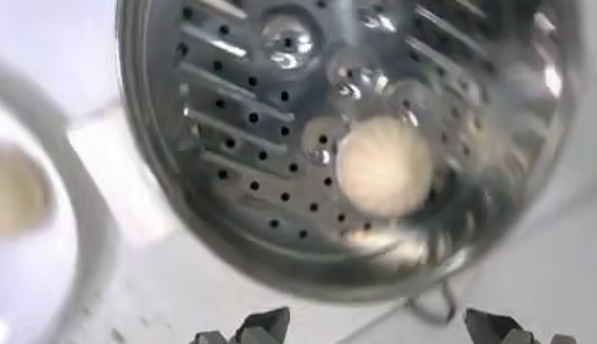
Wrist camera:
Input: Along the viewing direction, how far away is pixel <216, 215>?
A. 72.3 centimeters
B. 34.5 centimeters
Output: B.
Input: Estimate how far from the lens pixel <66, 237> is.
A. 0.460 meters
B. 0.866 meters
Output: A.
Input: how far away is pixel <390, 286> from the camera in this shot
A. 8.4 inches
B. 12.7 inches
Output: B.
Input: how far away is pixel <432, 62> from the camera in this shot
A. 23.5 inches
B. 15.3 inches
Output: B.
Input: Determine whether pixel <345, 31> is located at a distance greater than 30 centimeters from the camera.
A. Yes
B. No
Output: A.
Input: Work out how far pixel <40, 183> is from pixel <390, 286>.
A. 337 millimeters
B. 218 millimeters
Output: A.
